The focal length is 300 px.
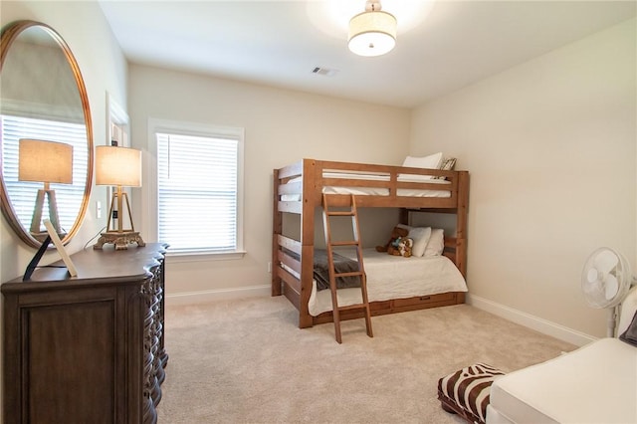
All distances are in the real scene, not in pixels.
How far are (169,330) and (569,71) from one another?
14.3 ft

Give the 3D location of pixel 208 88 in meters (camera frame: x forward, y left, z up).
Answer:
(3.56, 1.31, 1.47)

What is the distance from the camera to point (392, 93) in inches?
158

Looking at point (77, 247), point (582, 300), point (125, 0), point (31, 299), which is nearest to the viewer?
point (31, 299)

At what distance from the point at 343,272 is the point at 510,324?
1786 millimetres

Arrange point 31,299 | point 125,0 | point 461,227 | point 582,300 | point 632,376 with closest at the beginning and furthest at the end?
point 31,299
point 632,376
point 125,0
point 582,300
point 461,227

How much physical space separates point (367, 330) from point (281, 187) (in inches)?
74.2

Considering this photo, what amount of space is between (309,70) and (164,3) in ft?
4.96

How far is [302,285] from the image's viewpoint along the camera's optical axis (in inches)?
113

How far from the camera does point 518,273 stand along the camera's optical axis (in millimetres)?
3141

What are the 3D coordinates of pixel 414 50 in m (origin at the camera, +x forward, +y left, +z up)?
(2.84, -0.91, 1.53)

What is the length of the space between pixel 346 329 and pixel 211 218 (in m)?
2.03

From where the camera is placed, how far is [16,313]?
1.17 metres

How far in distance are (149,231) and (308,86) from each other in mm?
2567

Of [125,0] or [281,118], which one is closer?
[125,0]

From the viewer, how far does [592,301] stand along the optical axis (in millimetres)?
2070

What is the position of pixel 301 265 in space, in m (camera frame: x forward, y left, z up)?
(2.91, 0.17, -0.52)

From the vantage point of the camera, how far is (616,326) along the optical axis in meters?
2.12

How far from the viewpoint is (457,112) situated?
3857 millimetres

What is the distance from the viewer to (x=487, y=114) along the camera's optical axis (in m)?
3.46

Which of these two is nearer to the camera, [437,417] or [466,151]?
[437,417]

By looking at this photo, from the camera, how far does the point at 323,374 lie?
212 cm

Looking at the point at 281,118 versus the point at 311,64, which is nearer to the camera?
the point at 311,64
